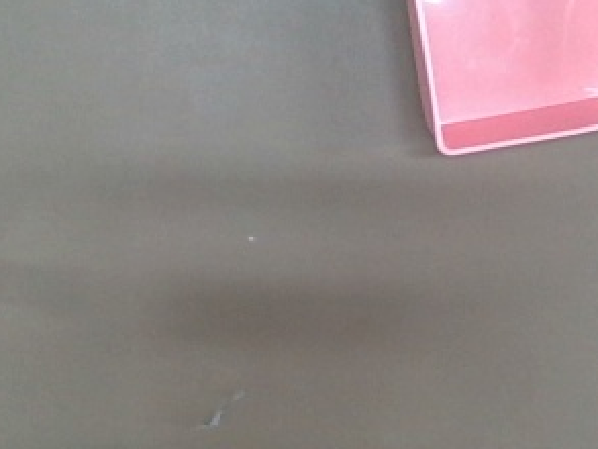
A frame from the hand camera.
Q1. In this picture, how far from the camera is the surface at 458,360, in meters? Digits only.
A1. 0.564

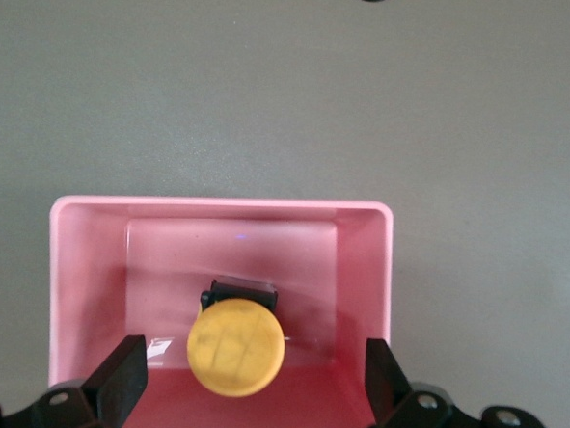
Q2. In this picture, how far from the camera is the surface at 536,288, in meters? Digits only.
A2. 0.249

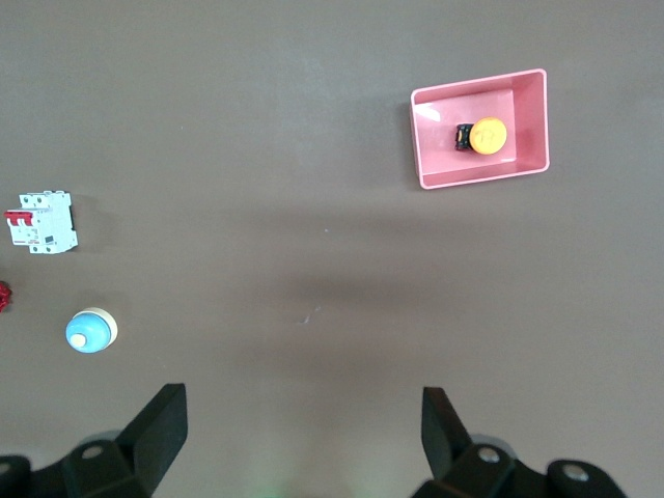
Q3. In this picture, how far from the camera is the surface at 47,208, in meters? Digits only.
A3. 0.508

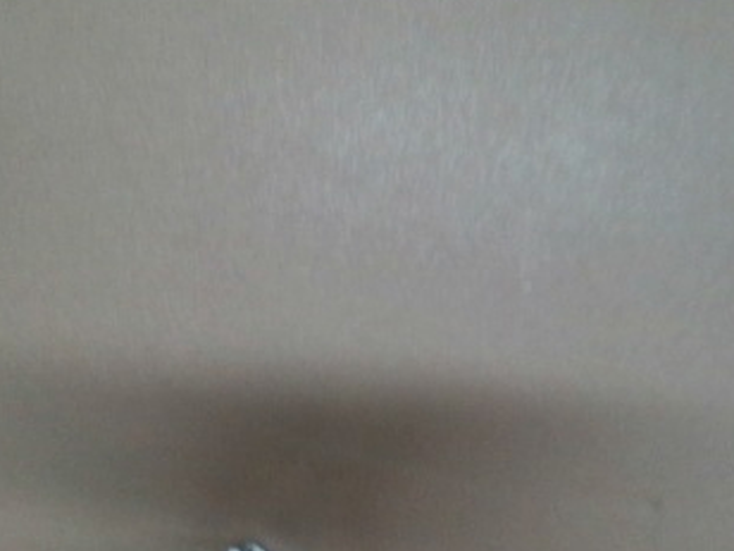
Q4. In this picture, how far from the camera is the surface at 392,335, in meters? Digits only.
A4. 0.200

